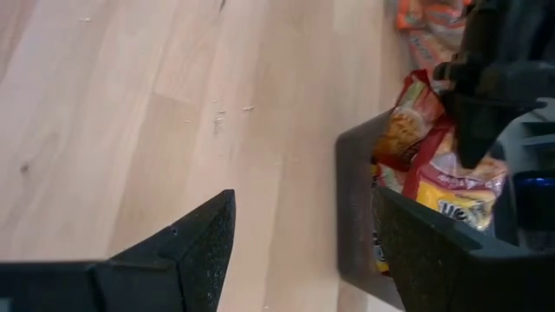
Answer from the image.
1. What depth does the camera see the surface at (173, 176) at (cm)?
24.7
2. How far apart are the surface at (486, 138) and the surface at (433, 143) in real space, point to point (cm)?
4.2
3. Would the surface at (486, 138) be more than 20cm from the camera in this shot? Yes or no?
Yes.
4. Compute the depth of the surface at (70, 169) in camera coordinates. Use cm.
21.1
